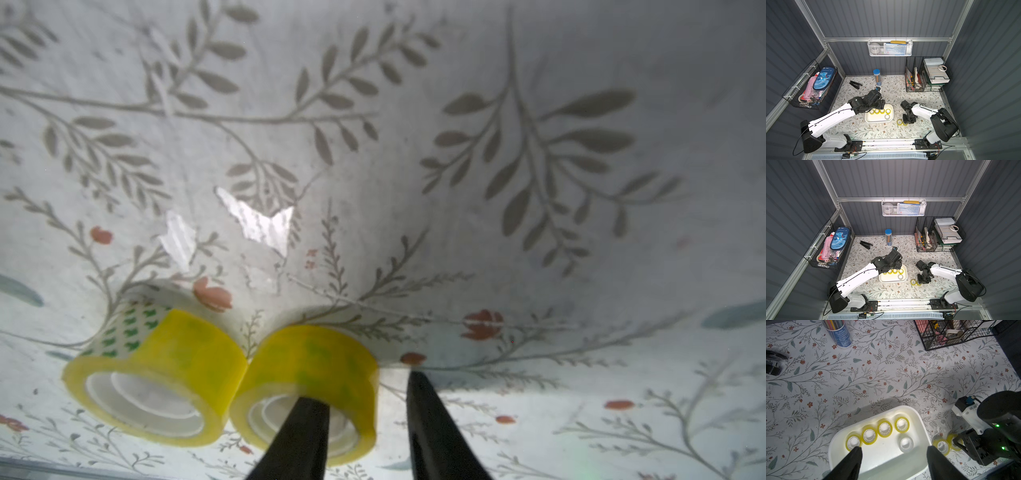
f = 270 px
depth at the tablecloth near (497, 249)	0.07 m
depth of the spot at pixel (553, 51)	0.05 m
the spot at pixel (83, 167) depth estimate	0.07 m
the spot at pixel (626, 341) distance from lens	0.08 m
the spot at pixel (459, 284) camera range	0.07 m
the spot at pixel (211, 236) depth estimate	0.07 m
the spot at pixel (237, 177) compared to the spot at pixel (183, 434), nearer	The spot at pixel (237, 177)
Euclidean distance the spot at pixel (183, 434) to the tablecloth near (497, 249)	0.12 m
